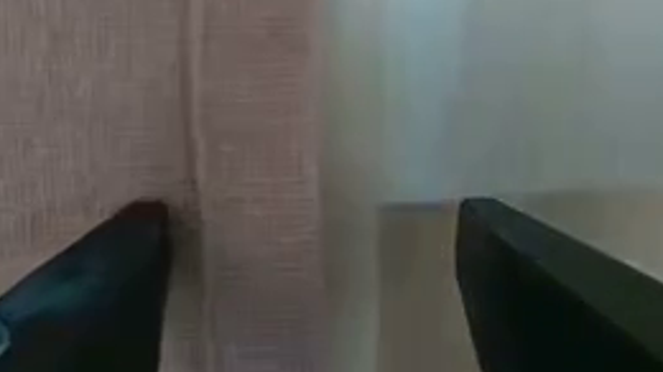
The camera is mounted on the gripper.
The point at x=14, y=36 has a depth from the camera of ten centimetres.
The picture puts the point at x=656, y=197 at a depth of twelve centimetres.
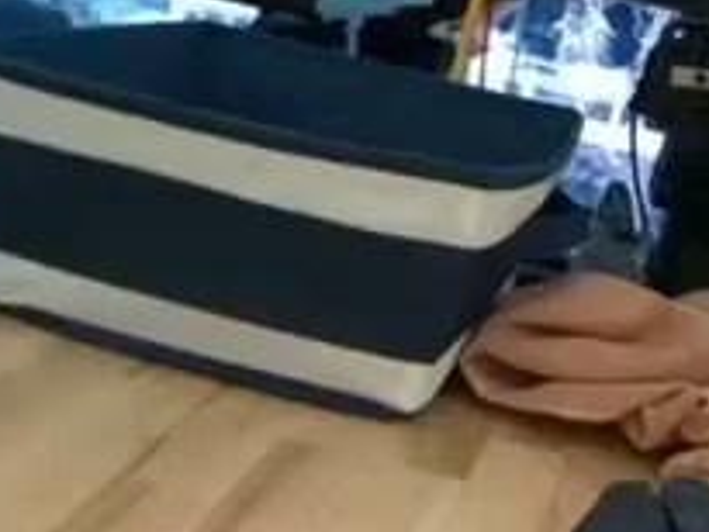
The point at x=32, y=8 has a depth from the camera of three hundred forty-six centimetres.
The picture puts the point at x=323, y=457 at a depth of fifty-one centimetres.
